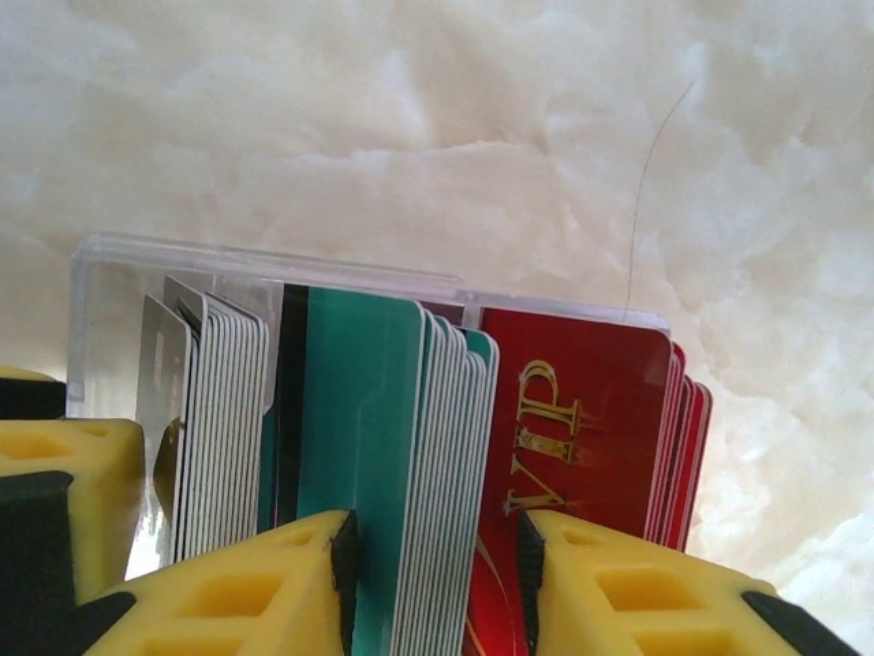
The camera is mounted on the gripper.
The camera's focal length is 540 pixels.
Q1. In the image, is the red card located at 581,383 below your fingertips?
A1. No

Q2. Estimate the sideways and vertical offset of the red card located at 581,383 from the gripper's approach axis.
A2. 2.5 centimetres right; 2.3 centimetres up

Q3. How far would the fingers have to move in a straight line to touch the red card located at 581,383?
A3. Roughly 3.7 centimetres

